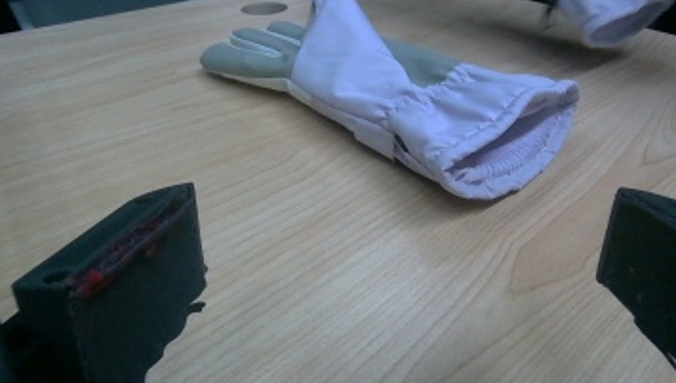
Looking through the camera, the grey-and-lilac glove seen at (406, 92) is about 20.8 centimeters away.
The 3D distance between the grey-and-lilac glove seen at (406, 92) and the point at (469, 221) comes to 7.2 centimeters.
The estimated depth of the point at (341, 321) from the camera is 14.7 centimeters.
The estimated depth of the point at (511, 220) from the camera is 18.4 centimeters.
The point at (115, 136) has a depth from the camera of 25.0 centimeters.
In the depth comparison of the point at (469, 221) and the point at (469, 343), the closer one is the point at (469, 343).
